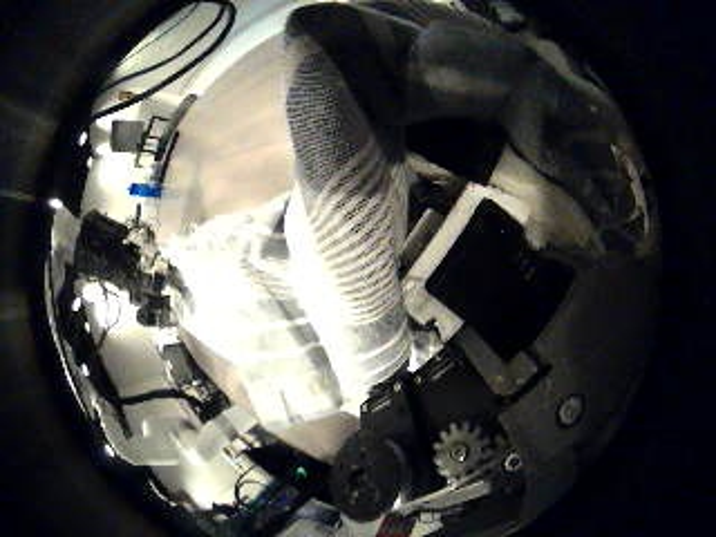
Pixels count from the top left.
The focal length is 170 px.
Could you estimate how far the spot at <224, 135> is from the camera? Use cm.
I'd estimate 25 cm.

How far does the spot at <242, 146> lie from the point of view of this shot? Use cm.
It's 22 cm away.

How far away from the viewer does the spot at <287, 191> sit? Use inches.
Depth: 7 in.

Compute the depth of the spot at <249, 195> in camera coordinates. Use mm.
Maybe 213 mm.

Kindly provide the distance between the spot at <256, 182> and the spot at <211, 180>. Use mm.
The distance is about 179 mm.

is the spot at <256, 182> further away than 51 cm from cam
no

